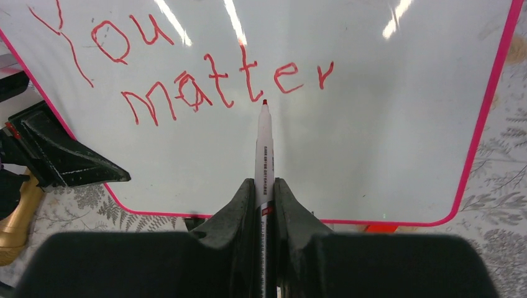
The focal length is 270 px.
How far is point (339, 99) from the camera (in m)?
0.222
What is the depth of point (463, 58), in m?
0.187
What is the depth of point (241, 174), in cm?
29.6
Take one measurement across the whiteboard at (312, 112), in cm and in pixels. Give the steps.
Physical size: about 41.7 cm
Endpoints: (56, 112), (486, 112)
Size in the image = 486 - 56 = 430 px
